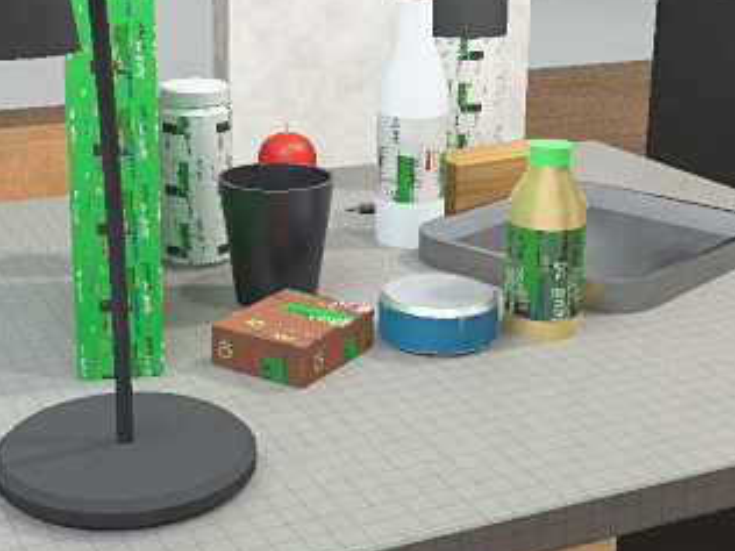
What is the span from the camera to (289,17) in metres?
2.264

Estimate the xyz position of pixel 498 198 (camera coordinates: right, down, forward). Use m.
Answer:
(0.120, -0.070, 1.227)

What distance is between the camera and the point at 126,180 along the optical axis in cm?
84.0

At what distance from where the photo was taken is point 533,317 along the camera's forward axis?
0.956m

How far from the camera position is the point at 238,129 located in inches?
89.85

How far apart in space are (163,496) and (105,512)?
3.1 cm

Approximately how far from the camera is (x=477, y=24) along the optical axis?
4.219ft

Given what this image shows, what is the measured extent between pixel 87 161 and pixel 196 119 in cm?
23.3

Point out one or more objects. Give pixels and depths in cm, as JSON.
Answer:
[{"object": "tray", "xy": [610, 245], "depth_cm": 117.2}, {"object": "cup", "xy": [275, 226], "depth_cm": 97.7}, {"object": "bottle", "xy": [545, 247], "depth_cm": 93.8}, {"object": "can", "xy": [438, 315], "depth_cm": 91.5}]

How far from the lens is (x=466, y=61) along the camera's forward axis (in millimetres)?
1296

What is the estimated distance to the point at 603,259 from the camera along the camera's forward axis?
1134 millimetres

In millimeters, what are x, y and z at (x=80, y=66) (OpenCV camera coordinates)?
(-176, -128, 812)

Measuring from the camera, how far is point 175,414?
0.788 meters

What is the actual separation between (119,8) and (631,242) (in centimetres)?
55.1
